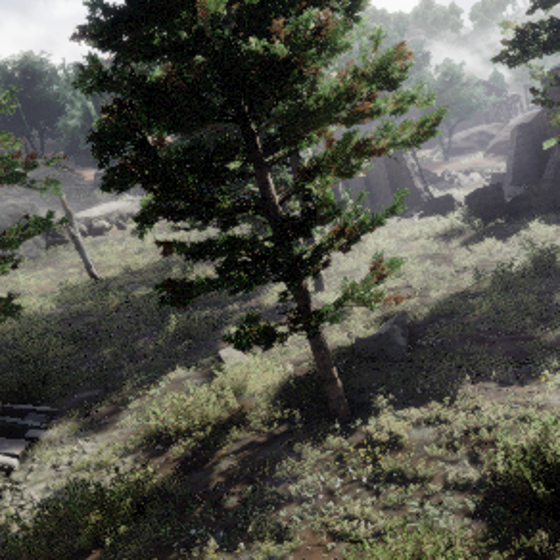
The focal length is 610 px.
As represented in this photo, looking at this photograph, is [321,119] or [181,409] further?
[181,409]

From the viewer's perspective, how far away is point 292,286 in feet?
30.4

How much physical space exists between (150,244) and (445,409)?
97.9 feet

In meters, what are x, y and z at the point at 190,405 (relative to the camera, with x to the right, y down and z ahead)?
(-1.79, 2.60, 12.39)

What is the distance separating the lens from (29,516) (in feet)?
32.0

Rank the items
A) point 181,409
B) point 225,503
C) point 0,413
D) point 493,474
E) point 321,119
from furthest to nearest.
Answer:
point 0,413, point 181,409, point 321,119, point 225,503, point 493,474

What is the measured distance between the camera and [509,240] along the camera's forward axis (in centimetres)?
2333

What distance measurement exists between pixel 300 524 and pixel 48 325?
56.5 ft

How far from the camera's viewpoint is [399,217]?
33.0m

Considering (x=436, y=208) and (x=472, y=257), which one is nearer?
(x=472, y=257)

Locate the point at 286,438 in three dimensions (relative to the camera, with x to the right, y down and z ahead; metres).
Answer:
(0.13, 2.86, 10.72)

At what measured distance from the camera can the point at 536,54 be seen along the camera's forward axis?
18.8 meters

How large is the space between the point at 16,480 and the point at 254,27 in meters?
9.23

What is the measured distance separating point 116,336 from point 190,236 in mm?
18220

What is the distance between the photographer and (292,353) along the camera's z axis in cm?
1522

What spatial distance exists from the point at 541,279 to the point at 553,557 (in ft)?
39.4

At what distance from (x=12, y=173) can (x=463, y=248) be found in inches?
604

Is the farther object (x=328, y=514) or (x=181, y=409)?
(x=181, y=409)

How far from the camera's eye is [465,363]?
40.9 feet

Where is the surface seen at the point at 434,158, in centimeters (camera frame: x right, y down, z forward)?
(1506, -1138, 6052)

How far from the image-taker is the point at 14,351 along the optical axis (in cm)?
2047

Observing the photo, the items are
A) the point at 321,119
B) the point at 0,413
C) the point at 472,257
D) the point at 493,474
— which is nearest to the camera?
the point at 493,474

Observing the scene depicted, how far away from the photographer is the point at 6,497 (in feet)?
37.5
